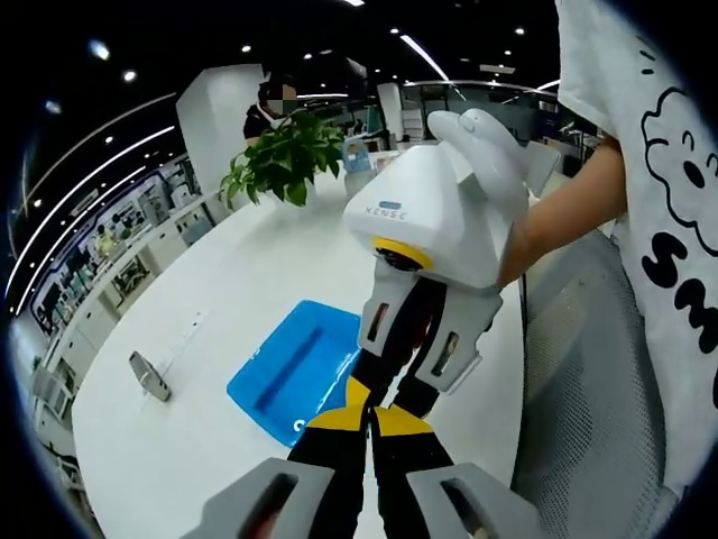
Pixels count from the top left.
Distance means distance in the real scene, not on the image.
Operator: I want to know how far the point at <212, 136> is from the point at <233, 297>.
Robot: Around 2795 millimeters
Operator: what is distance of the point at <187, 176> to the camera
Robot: Around 2914 millimeters
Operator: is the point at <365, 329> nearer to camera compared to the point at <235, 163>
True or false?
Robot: True
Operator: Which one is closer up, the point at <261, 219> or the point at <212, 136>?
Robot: The point at <261, 219>
